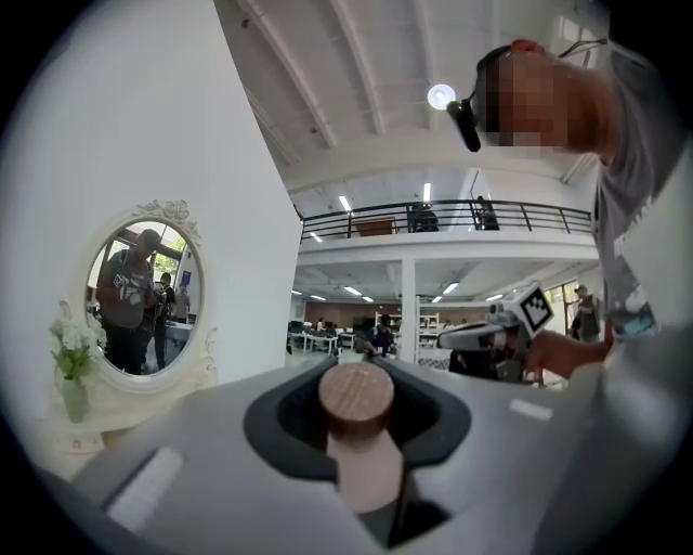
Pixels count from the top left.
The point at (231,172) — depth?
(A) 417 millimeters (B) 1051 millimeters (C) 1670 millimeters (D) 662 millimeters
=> D
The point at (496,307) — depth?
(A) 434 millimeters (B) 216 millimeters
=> B
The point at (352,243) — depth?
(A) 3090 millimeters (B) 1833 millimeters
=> A
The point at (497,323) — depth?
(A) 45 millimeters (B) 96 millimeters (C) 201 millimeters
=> C
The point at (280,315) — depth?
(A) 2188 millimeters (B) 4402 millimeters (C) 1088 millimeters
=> C
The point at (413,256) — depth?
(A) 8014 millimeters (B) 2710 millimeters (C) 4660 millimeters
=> B
